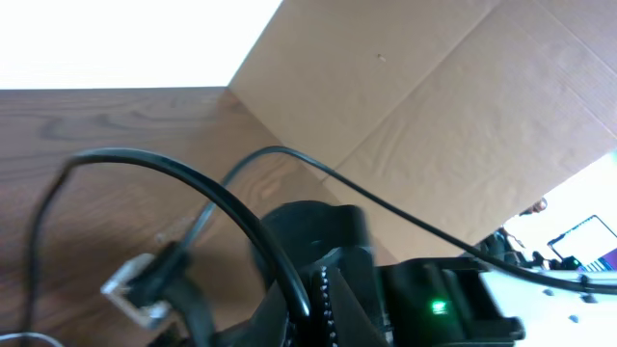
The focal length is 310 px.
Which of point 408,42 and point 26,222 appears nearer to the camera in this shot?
point 26,222

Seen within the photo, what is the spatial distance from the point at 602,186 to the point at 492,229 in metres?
2.04

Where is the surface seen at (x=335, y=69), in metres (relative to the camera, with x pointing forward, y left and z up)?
(0.832, -0.066, 0.276)

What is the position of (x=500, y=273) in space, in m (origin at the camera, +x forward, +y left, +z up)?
(0.222, -0.135, -0.071)

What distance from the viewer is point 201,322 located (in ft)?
0.67

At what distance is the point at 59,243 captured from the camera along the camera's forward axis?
1.172 ft

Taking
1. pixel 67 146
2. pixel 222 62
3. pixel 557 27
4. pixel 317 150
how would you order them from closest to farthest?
pixel 67 146
pixel 557 27
pixel 222 62
pixel 317 150

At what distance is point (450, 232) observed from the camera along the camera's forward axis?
844 millimetres

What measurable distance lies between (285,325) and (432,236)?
881 millimetres

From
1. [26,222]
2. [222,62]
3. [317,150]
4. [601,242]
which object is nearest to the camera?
[26,222]

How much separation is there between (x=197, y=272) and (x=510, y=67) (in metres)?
0.77

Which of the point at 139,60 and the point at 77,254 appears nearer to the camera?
the point at 77,254

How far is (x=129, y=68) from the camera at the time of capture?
0.60 meters

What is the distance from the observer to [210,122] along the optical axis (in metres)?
0.75

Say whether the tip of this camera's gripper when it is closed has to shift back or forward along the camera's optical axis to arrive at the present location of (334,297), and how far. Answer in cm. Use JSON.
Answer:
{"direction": "back", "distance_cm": 2.3}

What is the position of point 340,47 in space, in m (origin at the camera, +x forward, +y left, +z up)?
(0.813, -0.078, 0.328)

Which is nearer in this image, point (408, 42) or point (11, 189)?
point (11, 189)

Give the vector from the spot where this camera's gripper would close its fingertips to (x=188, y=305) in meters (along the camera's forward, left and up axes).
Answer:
(0.100, 0.076, -0.049)

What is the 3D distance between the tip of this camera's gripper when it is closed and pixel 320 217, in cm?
9.8

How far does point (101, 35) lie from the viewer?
1.628 feet

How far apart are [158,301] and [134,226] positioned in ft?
0.96

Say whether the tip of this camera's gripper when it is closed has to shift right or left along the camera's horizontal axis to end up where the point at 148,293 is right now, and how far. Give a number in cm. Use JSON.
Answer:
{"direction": "left", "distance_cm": 9.5}

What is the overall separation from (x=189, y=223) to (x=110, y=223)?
11.5cm

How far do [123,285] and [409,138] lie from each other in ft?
2.46

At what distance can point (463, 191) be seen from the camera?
807 millimetres

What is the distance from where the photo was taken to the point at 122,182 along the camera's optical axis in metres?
0.47

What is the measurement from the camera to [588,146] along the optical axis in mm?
694
